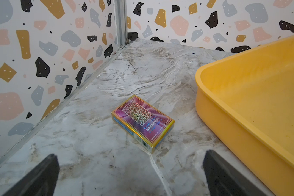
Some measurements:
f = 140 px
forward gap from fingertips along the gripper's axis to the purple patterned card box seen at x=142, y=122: 11 centimeters.
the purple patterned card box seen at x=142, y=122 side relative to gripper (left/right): Right.
